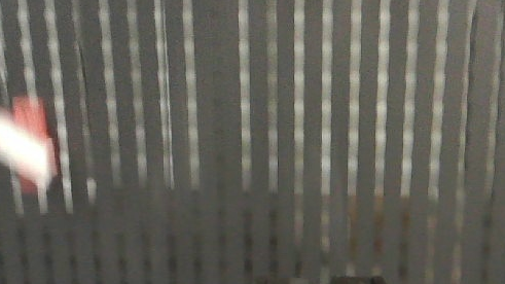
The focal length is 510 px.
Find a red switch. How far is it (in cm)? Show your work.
Position in the image: (23, 144)
Endpoints: (11, 106), (37, 194)
Size in the image = √((37 - 11)² + (194 - 106)²) = 92 px
Physical size ≈ 5.6 cm
Distance = focal length × physical size / size in the image = 510 × 5.6 / 92 = 31.0 cm
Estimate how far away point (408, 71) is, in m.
0.297
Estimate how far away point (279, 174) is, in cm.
31.2
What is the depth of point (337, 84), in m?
0.300
